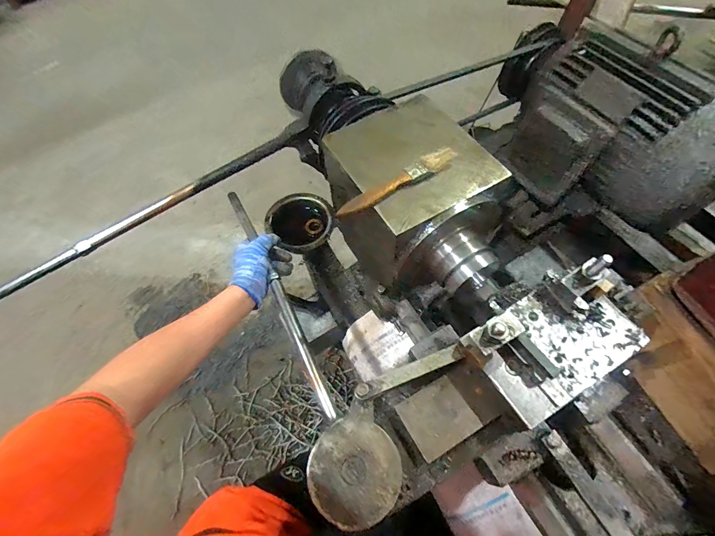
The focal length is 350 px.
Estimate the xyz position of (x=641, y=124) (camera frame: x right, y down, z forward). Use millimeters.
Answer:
(381, -192, 463)

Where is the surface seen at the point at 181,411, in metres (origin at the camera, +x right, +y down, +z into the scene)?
(-0.639, 0.521, 1.254)

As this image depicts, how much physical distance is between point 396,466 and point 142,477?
1.25 meters

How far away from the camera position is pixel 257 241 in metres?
0.52

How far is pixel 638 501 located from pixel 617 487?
20 millimetres

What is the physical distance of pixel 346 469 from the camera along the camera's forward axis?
366 millimetres

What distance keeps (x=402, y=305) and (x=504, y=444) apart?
8.21 inches

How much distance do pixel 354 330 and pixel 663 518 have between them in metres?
0.45

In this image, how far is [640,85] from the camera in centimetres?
46.9

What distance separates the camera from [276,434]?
1.19m

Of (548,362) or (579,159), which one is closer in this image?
(548,362)

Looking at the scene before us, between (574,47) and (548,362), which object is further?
(574,47)

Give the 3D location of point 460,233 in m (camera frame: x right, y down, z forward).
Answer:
(0.121, -0.041, 0.405)

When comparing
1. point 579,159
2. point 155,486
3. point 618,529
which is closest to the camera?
point 618,529

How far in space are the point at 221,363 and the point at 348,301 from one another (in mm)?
880

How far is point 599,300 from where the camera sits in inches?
15.87

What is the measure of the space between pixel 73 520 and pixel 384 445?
0.27 metres

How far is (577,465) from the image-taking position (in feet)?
1.21

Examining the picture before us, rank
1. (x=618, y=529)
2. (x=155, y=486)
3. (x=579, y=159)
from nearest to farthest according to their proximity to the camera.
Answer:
(x=618, y=529)
(x=579, y=159)
(x=155, y=486)

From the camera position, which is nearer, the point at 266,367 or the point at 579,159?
the point at 579,159

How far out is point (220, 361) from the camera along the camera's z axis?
1326 millimetres

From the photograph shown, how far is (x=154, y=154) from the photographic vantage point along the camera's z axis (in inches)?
20.70

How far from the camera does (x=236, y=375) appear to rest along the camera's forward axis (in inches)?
51.16
